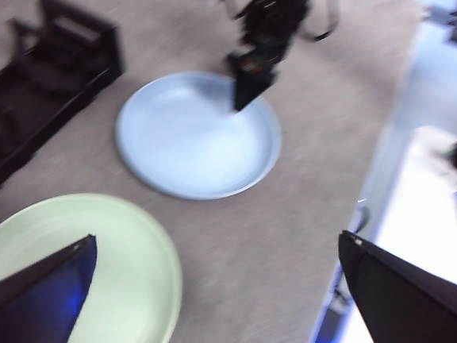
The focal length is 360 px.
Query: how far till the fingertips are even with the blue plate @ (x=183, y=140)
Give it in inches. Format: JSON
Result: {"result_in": 13.3}
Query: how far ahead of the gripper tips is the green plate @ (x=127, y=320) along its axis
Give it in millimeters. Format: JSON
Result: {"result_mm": 161}
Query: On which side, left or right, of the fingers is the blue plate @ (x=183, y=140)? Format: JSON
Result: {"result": "left"}
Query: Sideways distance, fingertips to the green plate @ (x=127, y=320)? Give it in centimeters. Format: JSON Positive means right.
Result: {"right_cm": -8.8}
